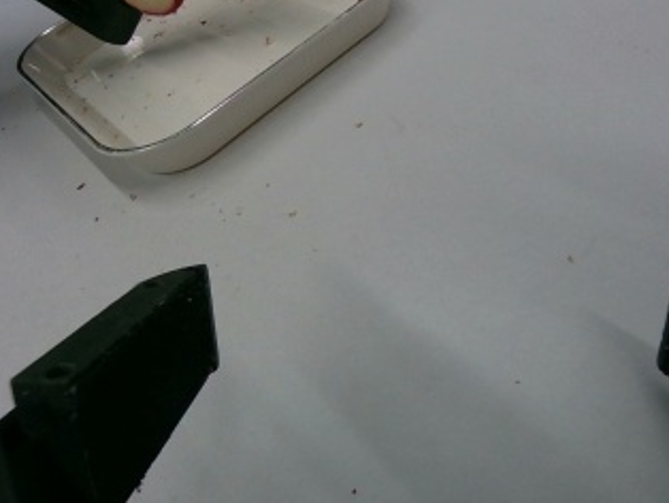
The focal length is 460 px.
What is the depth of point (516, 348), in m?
0.112
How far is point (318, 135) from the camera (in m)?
0.174
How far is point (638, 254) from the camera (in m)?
0.120
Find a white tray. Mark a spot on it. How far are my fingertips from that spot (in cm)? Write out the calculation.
Where the fingertips would meet: pixel (430, 273), depth ≈ 11.2 cm
White tray: pixel (150, 101), depth ≈ 20.7 cm
Forward = object depth - fingertip depth = 20.7 - 11.2 = 9.5 cm
Right of the fingertips ≈ -11.8 cm
Down from the fingertips ≈ -7.2 cm
Straight-line distance = √(forward² + right² + down²) = √(9.5² + (-11.8)² + (-7.2)²) = 16.8 cm
